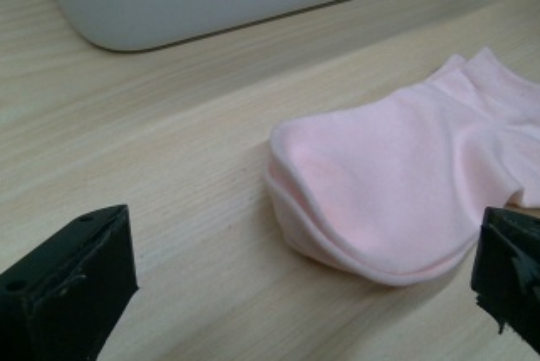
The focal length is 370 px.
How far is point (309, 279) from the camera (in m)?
0.137
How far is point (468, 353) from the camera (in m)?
0.131
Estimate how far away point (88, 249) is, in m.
0.072
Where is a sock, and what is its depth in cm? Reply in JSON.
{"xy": [418, 177], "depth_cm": 15.9}
